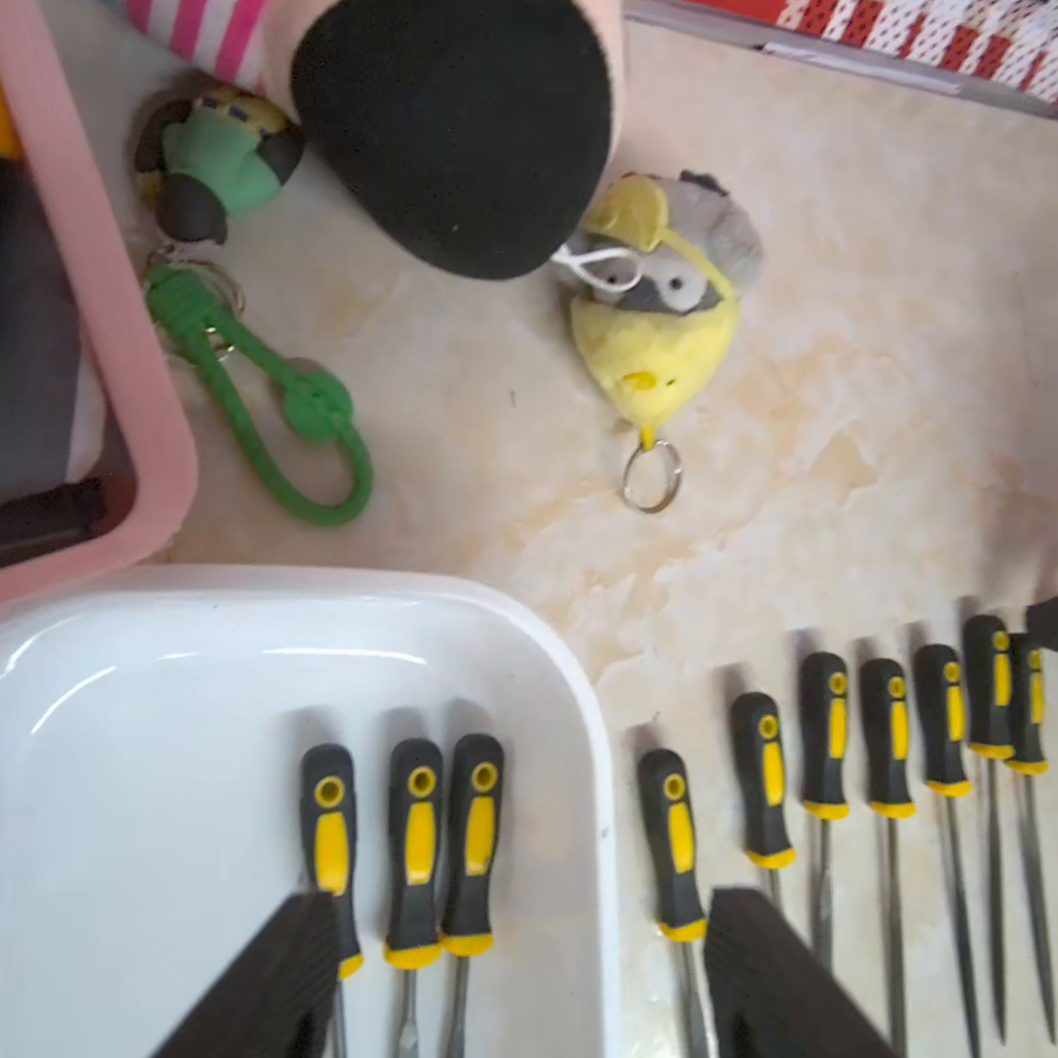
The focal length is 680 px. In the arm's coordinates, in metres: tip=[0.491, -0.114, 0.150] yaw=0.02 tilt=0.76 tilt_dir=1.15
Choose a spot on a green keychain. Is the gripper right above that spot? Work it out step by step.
Green keychain: at (190, 311)
Where the gripper would land: (364, 794)
Error right in the image: about -0.060 m
Error up in the image: about 0.137 m
Image right, in the arm's axes = (cos(yaw), sin(yaw)) = (cos(0.02), sin(0.02)) = (1.000, 0.020)
Image up, in the arm's axes = (-sin(yaw), cos(yaw)) = (-0.020, 1.000)
Move = error right * image right + error up * image up = -0.060 * (1.000, 0.020) + 0.137 * (-0.020, 1.000) = (-0.063, 0.136) m
Target = tip + move = (0.491, -0.114) + (-0.063, 0.136) = (0.428, 0.022) m
Distance to move = sqrt((-0.063)^2 + 0.136^2) = 0.150 m
Lined up (within 0.02 m)? 0.150 >= 0.02, so no
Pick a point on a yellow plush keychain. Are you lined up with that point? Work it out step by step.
Yellow plush keychain: at (667, 256)
Where the gripper would land: (364, 794)
Error right in the image: about 0.086 m
Error up in the image: about 0.164 m
Image right, in the arm's axes = (cos(yaw), sin(yaw)) = (cos(0.02), sin(0.02)) = (1.000, 0.020)
Image up, in the arm's axes = (-sin(yaw), cos(yaw)) = (-0.020, 1.000)
Move = error right * image right + error up * image up = 0.086 * (1.000, 0.020) + 0.164 * (-0.020, 1.000) = (0.083, 0.166) m
Target = tip + move = (0.491, -0.114) + (0.083, 0.166) = (0.574, 0.052) m
Distance to move = sqrt(0.083^2 + 0.166^2) = 0.186 m
Lined up (within 0.02 m)? 0.186 >= 0.02, so no
